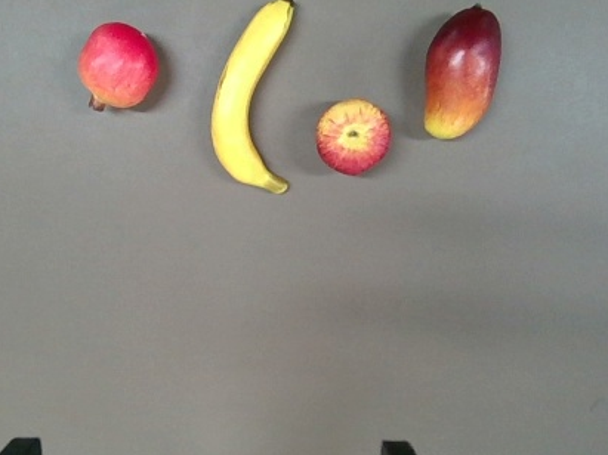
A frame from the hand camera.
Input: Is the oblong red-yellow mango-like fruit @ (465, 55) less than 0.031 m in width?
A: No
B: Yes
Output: A: No
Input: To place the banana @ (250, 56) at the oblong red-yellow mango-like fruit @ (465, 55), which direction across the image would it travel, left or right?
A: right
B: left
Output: A: right
